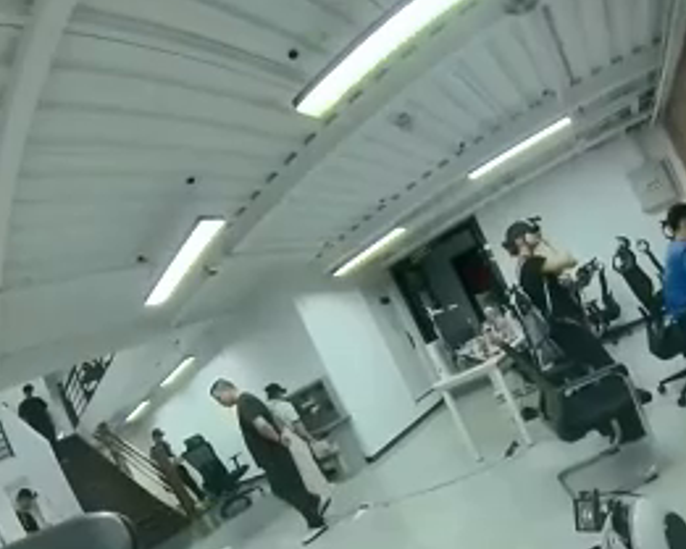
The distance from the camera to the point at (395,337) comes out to 5.08 m.
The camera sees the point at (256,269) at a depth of 4.77 m.
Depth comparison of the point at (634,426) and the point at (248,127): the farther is the point at (248,127).
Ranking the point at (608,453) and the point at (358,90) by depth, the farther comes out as the point at (358,90).
